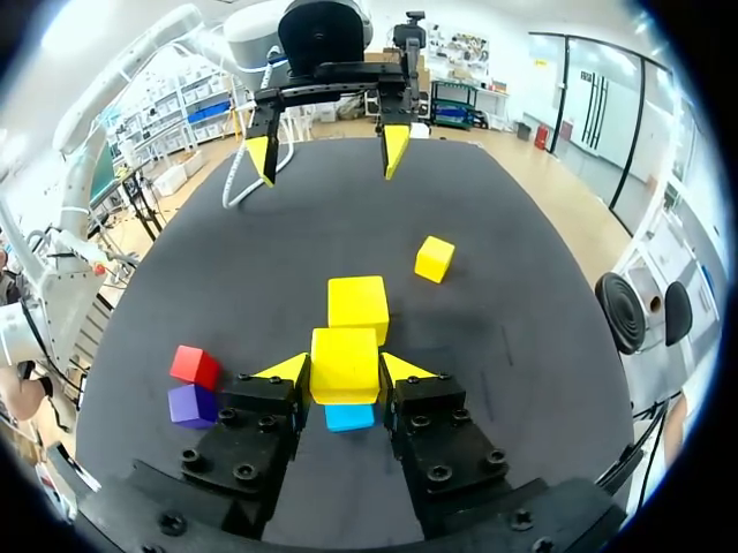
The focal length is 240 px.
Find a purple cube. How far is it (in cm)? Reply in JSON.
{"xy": [193, 409], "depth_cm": 13.0}
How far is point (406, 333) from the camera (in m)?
0.205
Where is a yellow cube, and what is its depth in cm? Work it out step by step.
Location: (358, 298)
Edges: (328, 310), (388, 310)
Size in pixels = 388 - 328 = 60 px
Physical size ≈ 3.0 cm
Distance = focal length · physical size / size in pixels = 240 · 3.0 / 60 = 12.0 cm
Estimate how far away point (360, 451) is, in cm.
13.9
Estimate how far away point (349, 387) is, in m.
0.090
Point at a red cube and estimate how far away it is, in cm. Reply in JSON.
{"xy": [193, 365], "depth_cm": 15.5}
